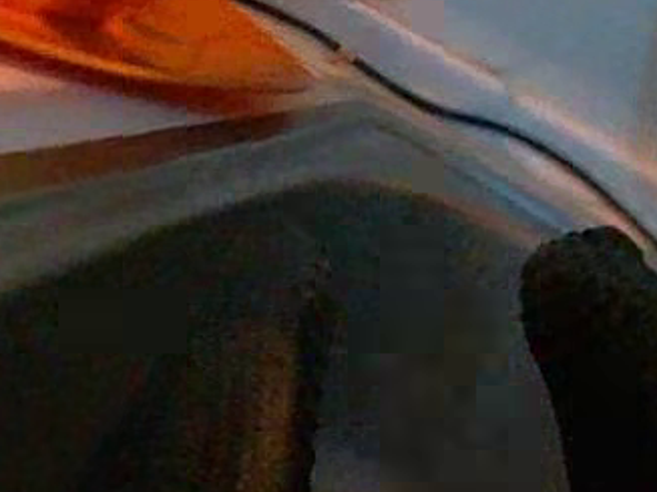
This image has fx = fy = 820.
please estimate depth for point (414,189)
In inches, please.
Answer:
14.0 inches
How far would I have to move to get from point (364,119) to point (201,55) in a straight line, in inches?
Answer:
3.5 inches
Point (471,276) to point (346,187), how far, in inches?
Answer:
3.2 inches
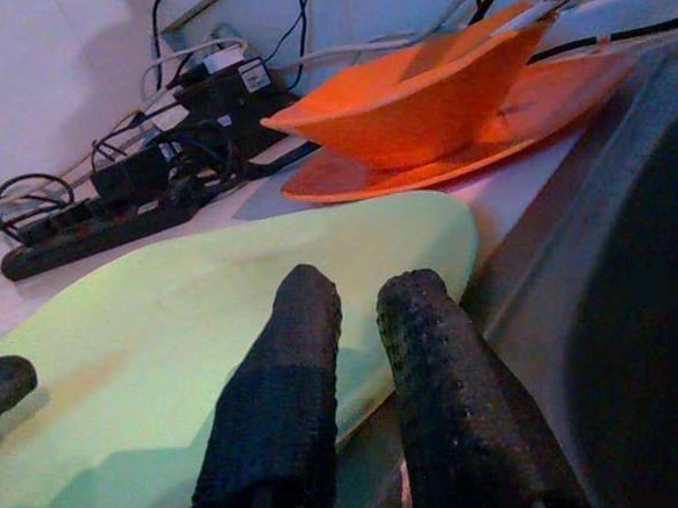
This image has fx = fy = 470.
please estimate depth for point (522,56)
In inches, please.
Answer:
9.7 inches
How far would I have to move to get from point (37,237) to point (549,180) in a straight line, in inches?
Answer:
20.7 inches
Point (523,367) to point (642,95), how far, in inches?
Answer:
8.5 inches
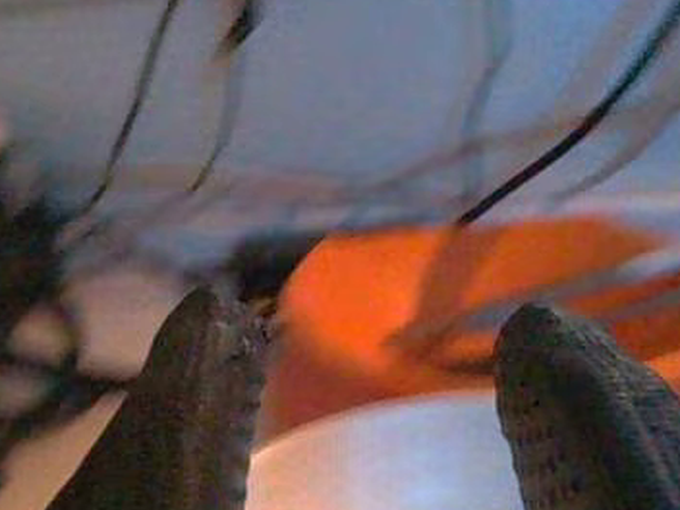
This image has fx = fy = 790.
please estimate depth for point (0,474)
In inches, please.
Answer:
13.5 inches
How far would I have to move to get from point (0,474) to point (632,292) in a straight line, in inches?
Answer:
11.6 inches
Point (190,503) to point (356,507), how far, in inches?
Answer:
6.0 inches
